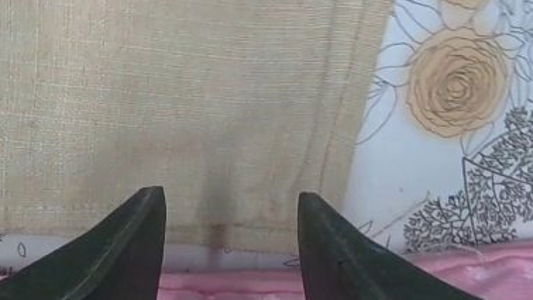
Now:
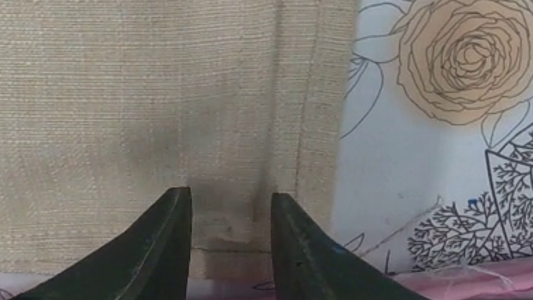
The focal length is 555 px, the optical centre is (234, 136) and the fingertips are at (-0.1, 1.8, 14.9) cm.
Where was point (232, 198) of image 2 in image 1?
[275, 184]
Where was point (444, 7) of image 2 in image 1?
[442, 50]
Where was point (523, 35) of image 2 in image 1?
[492, 75]
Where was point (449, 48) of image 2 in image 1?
[442, 79]
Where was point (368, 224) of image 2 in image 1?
[376, 213]
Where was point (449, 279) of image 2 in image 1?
[438, 255]
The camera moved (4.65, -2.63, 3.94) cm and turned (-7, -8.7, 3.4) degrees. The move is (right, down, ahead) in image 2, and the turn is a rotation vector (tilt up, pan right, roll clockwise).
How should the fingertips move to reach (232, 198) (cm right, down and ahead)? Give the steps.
In image 1: (275, 184)
Lens distortion: small
With the camera's turn undone = (275, 184) rotated by (7, 8.7, -3.4) degrees = (362, 111)
Shift in x = 362 - 232 = 130 px
Pixels from centre = 362 - 234 = 128 px
Depth = (focal length * move right - pixels from centre * move ahead) / shift = (555 * 4.65 - 128 * 3.94) / 130 = (2580.75 - 504.32) / 130 = 2076.43 / 130 = 16.0 cm
Right of the camera = (x - centre x) * depth / focal length = (232 - 234) * 16.0 / 555 = -0.1 cm
Down from the camera = (y - centre y) * depth / focal length = (198 - 136) * 16.0 / 555 = 1.8 cm
Offset = (right, down, depth) - fingertips = (-0.1, 1.8, 16.0) - (-0.1, 1.8, 14.9) = (0.0, 0.0, 1.1) cm
Would closing now pinch that exact spot? maybe
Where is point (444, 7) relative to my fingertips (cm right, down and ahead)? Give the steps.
In image 1: (442, 50)
Lens distortion: small
With the camera's turn undone = (442, 50) rotated by (7, 8.7, -3.4) degrees = (545, -47)
Shift in x = 545 - 444 = 101 px
Pixels from centre = 545 - 234 = 311 px
Depth = (focal length * move right - pixels from centre * move ahead) / shift = (555 * 4.65 - 311 * 3.94) / 101 = (2580.75 - 1225.34) / 101 = 1355.41 / 101 = 13.4 cm
Right of the camera = (x - centre x) * depth / focal length = (444 - 234) * 13.4 / 555 = 5.1 cm
Down from the camera = (y - centre y) * depth / focal length = (7 - 136) * 13.4 / 555 = -3.1 cm
Offset = (right, down, depth) - fingertips = (5.1, -3.1, 13.4) - (-0.1, 1.8, 14.9) = (5.2, -4.9, -1.5) cm
Would closing now pinch that exact spot? no
